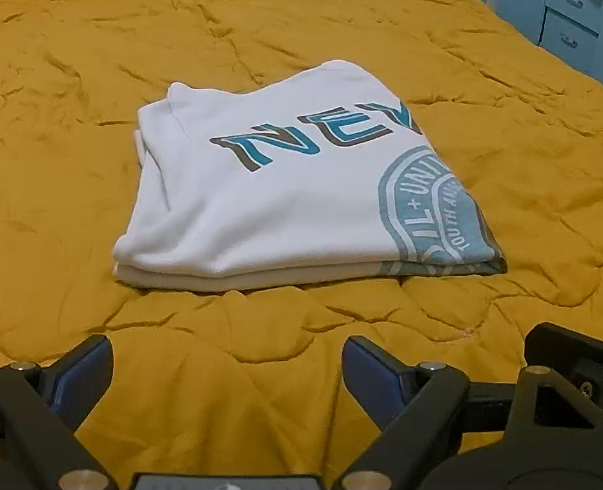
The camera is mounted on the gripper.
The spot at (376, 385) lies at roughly 0.125 meters from the camera.
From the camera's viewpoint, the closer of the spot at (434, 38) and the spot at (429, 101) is the spot at (429, 101).
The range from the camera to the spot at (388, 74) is 0.609 meters.
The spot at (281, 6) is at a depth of 0.888 meters.
